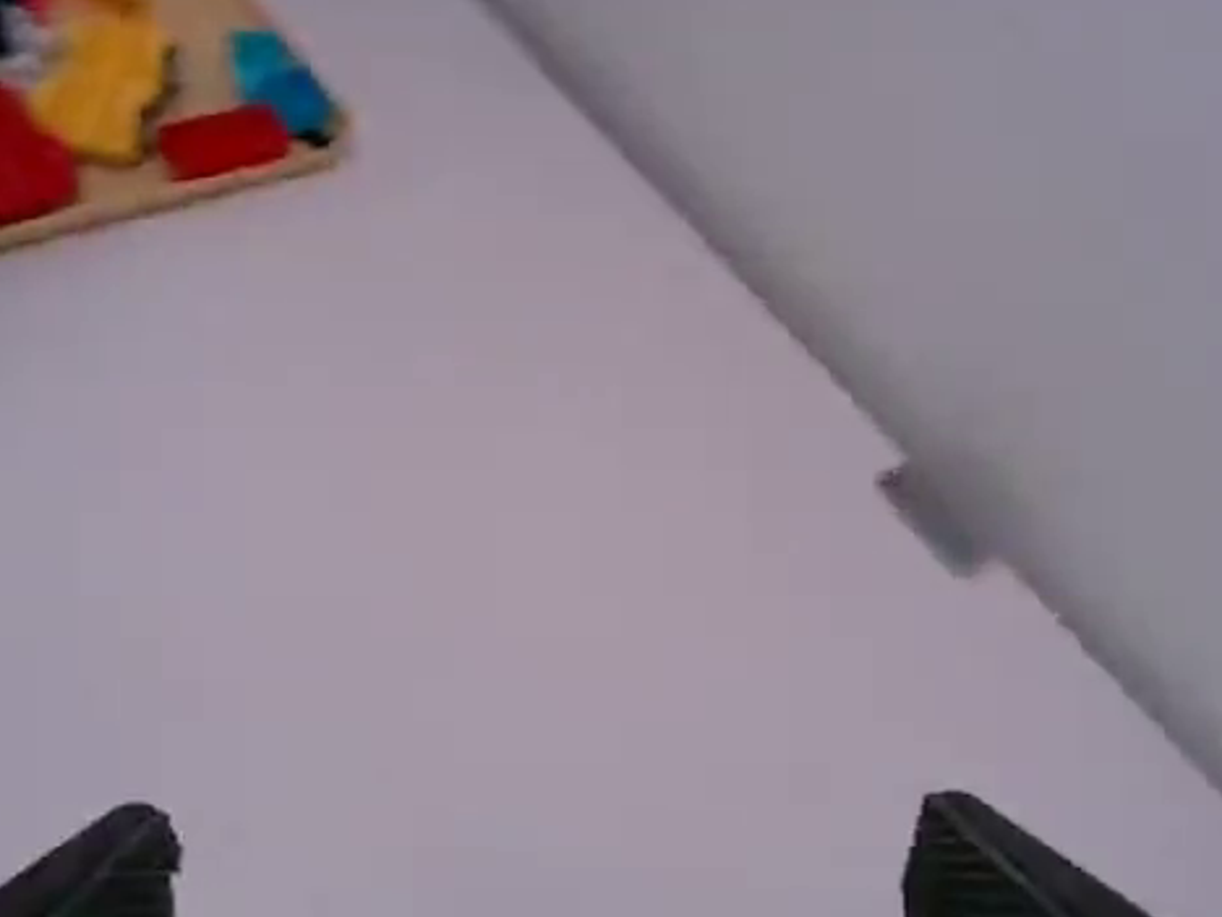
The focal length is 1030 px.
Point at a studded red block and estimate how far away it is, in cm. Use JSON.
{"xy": [6, 168], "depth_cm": 51.5}
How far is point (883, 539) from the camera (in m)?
0.51
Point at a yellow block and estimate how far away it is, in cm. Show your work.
Position in the image: (95, 103)
Edges: (55, 68), (154, 99)
Span in pixels = √((154 - 55)² + (99 - 68)²) = 104 px
Physical span ≈ 5.7 cm
Depth = focal length × physical span / span in pixels = 1030 × 5.7 / 104 = 56.5 cm
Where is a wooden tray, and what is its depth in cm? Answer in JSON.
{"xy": [204, 1], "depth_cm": 66.5}
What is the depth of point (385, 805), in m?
0.39
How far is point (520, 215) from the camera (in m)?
0.60
